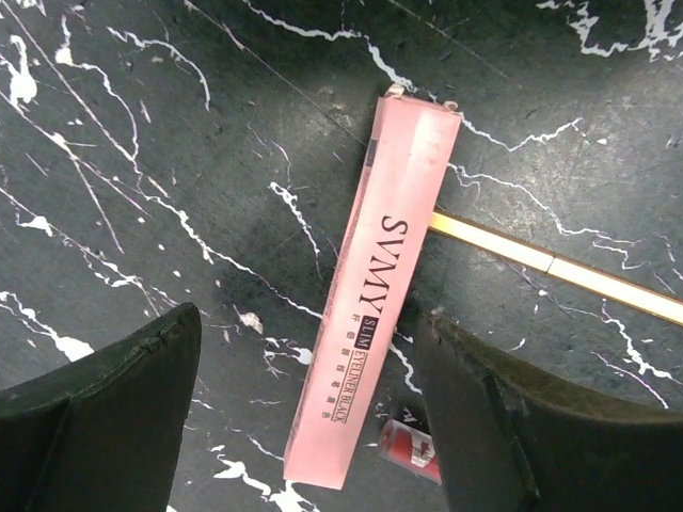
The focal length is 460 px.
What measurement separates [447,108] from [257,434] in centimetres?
12.9

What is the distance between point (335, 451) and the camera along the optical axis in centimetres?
15.2

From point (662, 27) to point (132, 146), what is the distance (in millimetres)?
159

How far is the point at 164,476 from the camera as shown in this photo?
11.1cm

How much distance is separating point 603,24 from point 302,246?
0.11 m

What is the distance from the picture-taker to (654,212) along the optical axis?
0.464ft

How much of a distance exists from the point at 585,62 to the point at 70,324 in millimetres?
190

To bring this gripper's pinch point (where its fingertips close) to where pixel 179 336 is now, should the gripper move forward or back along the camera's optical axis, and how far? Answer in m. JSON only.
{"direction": "back", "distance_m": 0.027}

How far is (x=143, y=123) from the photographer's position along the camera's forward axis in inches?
5.74

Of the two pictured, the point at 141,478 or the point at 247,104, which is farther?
the point at 247,104

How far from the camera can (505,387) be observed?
83 millimetres

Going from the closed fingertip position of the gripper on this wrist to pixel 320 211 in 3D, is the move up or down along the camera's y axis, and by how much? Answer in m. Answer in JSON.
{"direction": "up", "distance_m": 0.033}

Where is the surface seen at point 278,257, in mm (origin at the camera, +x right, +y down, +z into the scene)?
(-21, 1, 153)

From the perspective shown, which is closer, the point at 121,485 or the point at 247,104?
the point at 121,485

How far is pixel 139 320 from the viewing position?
16.2cm

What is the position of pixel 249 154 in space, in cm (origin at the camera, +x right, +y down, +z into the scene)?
(-3.0, -3.2, 14.6)

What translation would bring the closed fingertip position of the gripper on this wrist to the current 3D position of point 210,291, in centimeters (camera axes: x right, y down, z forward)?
(-3.4, -0.7, 0.9)

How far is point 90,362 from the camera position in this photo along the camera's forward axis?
0.09m

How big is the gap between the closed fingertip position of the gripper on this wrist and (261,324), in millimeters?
19

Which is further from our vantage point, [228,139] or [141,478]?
[228,139]

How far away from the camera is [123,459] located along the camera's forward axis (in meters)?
0.09

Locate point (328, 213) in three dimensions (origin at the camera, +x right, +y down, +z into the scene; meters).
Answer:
(-0.004, -0.014, 0.148)

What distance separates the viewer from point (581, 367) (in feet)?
0.51

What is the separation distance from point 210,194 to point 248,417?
0.08 metres

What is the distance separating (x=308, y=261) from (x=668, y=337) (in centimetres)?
11.6
